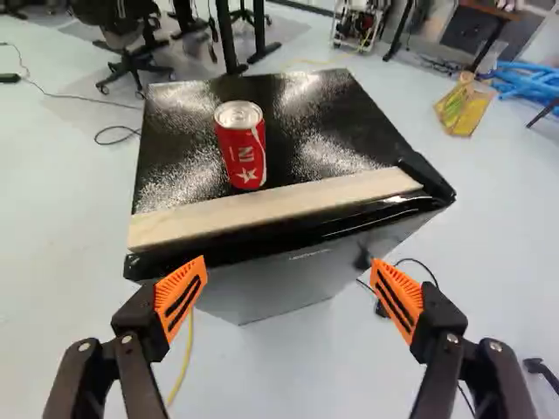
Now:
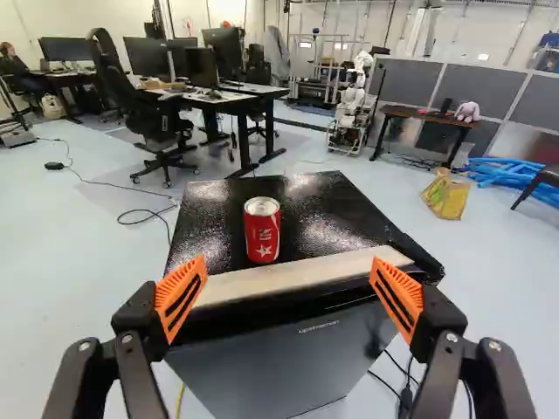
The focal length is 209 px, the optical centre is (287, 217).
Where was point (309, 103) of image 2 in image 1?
out of view
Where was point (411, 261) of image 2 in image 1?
[420, 185]
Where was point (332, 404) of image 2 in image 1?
[322, 302]
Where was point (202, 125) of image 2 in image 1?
[171, 9]
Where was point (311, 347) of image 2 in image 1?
[302, 270]
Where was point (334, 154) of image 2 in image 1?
[340, 51]
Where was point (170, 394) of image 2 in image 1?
hidden
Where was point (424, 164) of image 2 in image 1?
[446, 67]
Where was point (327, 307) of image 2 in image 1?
[319, 237]
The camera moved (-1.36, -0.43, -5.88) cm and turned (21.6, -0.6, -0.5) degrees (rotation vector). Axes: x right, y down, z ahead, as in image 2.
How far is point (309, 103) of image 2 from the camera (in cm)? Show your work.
Match in image 1: out of view, so can't triangulate
Depth ≈ 545.7 cm
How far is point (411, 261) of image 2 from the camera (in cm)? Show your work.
Match in image 1: (420, 185)
Lens distortion: small
Without the rotation = (420, 185) rotated by (-21.6, 0.6, 0.5) degrees = (425, 266)
Shift in x = 425 − 411 = 14 px
Pixels from centre = 425 − 287 = 138 px
Depth = (focal length × move right − pixels from centre × move ahead) / shift = (209 × (-1.36) − 138 × (-5.88)) / 14 = (-284.24 − (-811.44)) / 14 = 527.2 / 14 = 37.7 cm
